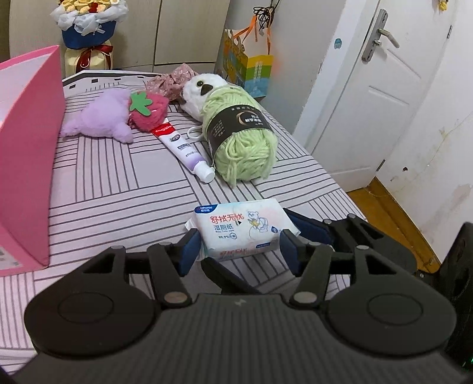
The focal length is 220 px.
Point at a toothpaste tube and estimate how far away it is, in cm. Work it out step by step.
Pixel: (181, 147)
Edges: (178, 159), (192, 145)
Apparent size = √((192 - 178)² + (159 - 145)²) = 20 px
Physical size ≈ 2.3 cm
Depth = focal length × physical size / apparent size = 220 × 2.3 / 20 = 25.3 cm
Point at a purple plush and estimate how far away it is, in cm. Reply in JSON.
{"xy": [102, 118], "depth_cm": 24.0}
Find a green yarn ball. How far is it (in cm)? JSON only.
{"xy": [241, 133], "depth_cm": 21.9}
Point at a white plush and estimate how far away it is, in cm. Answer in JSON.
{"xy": [204, 87], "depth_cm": 28.4}
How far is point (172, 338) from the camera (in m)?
0.043
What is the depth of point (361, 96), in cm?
73.2
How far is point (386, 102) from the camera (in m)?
0.824
